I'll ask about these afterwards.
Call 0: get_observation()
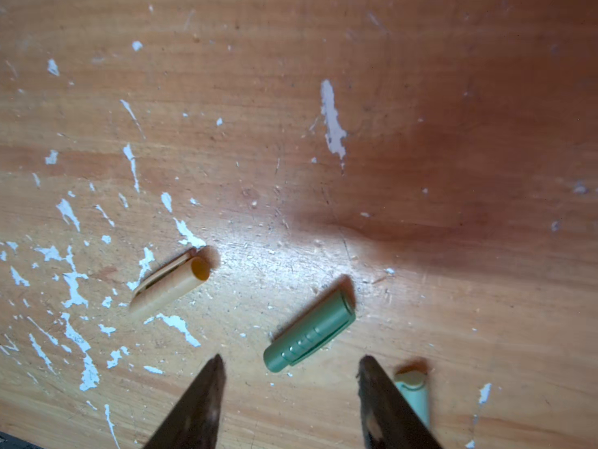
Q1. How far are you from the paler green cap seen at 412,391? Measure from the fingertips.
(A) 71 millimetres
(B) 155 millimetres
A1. (A) 71 millimetres

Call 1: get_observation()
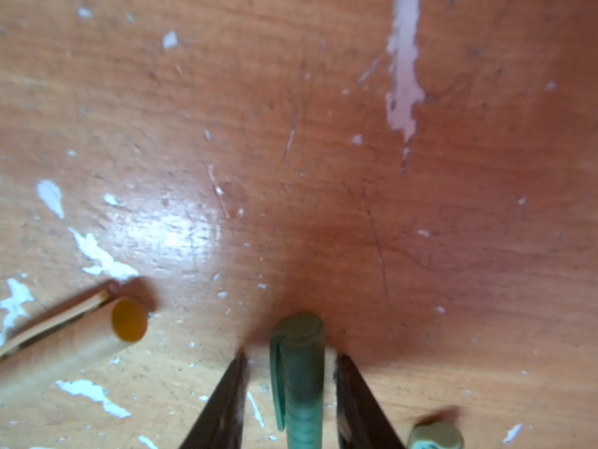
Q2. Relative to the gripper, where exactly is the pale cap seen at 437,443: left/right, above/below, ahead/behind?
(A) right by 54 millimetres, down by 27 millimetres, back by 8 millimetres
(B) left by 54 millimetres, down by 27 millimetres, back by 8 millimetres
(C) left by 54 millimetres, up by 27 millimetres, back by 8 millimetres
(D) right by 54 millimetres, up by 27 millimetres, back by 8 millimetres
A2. (A) right by 54 millimetres, down by 27 millimetres, back by 8 millimetres

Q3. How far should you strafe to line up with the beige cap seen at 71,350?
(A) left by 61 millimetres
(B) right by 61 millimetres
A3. (A) left by 61 millimetres

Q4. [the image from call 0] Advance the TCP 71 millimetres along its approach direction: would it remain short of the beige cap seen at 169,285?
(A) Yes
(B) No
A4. (B) No

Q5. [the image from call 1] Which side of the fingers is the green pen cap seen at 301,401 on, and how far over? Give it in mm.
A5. Right by 4 millimetres

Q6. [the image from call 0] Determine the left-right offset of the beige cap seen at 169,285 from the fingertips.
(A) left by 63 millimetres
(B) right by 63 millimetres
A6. (A) left by 63 millimetres

